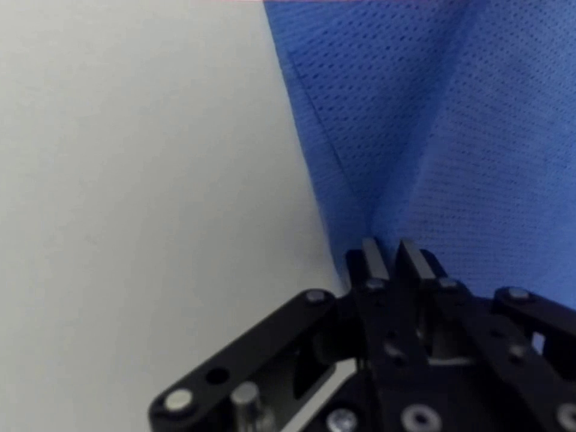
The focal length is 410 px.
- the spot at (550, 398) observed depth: 7.2 centimeters
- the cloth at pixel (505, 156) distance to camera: 18.0 centimeters
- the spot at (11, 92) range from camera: 10.2 centimeters
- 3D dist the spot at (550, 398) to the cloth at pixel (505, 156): 13.4 centimeters
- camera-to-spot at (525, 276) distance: 22.0 centimeters
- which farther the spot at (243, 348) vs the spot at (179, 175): the spot at (179, 175)
